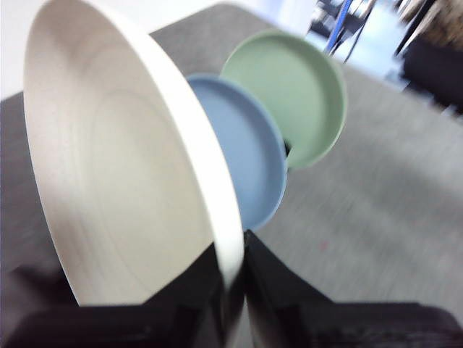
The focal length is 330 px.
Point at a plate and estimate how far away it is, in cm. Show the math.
Pixel: (248, 134)
Edges: (223, 78), (274, 213)
Size in the image = √((274 − 223)² + (213 − 78)²) = 144 px
Real size ≈ 16.1 cm
Distance from the camera = focal length × real size / size in the image = 330 × 16.1 / 144 = 36.9 cm
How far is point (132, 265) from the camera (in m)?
0.202
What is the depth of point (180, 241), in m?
0.157
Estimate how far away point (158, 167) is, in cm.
15.4
